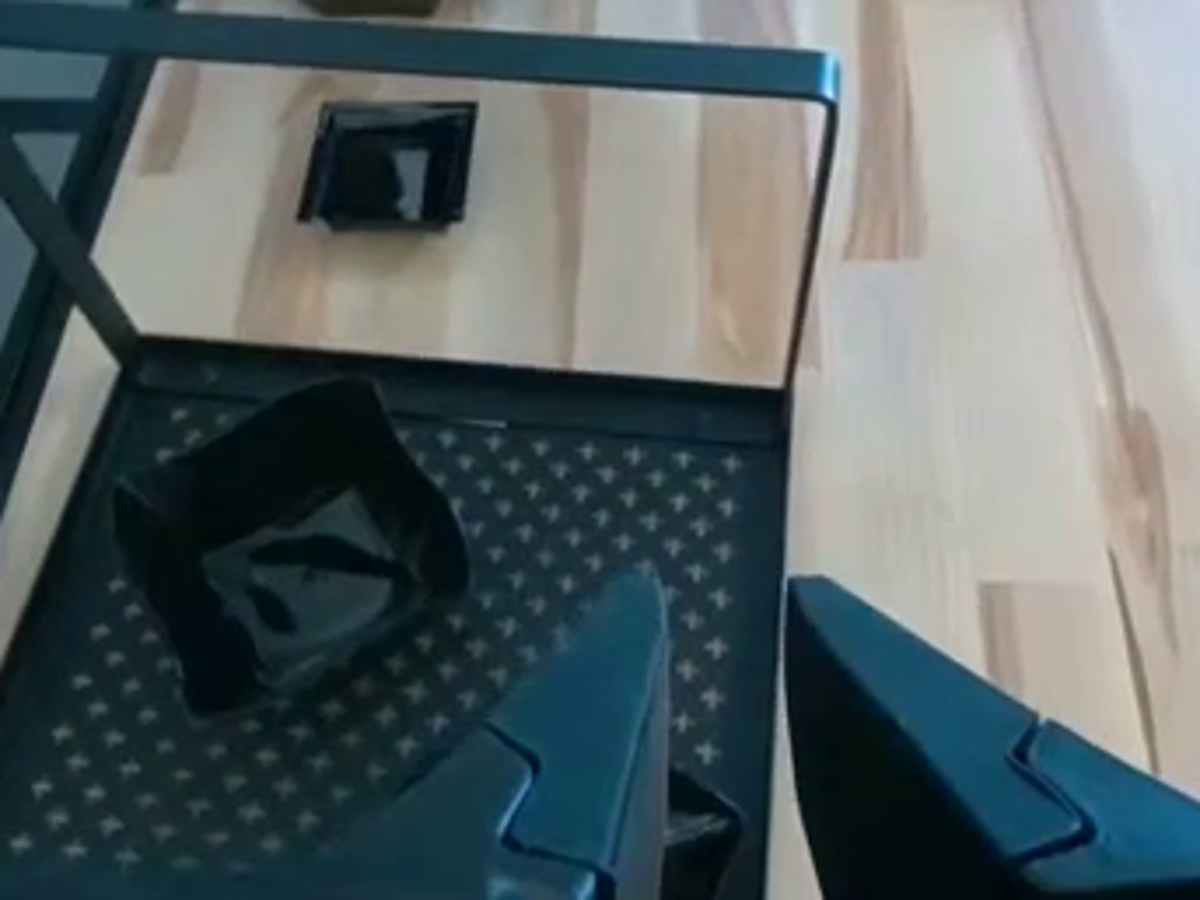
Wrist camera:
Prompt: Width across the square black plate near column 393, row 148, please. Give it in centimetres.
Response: around 6.4 centimetres

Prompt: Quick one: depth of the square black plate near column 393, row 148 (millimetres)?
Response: around 448 millimetres

